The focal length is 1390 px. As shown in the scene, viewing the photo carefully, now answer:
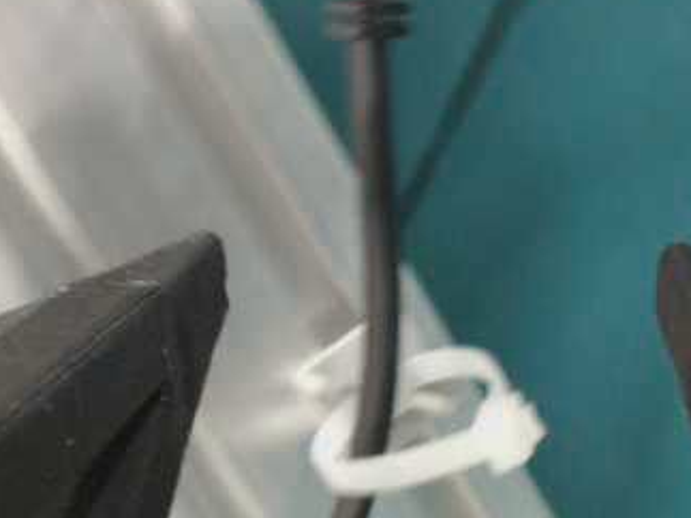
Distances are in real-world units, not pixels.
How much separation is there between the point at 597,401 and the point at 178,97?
110 millimetres

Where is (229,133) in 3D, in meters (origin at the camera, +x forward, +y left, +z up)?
(0.219, 0.018, 0.020)

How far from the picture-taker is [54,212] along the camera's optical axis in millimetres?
212

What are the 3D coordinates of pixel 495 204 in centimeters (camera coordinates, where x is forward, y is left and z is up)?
(26.5, -2.9, 1.0)

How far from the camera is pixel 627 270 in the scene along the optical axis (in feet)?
0.904

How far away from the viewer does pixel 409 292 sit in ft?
0.782

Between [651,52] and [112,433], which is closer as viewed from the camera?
[112,433]

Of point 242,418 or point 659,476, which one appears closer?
point 242,418

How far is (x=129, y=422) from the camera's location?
0.453ft

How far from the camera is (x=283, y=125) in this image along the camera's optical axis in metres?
0.222

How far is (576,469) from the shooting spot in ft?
0.904

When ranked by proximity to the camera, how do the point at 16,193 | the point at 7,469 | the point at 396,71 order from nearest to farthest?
the point at 7,469 → the point at 16,193 → the point at 396,71

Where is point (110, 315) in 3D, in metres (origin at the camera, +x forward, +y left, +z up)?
(0.125, 0.021, -0.005)

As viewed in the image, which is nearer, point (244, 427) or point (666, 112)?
point (244, 427)

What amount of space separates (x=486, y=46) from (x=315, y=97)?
0.117ft

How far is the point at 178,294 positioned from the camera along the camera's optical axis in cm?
14.2

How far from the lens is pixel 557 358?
0.272 meters

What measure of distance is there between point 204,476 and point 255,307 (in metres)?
0.028

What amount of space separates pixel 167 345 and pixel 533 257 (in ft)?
0.455

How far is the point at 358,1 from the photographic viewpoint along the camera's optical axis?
6.94 inches

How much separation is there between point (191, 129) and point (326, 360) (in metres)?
0.043

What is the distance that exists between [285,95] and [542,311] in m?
0.077

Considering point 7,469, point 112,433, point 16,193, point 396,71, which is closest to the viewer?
point 7,469
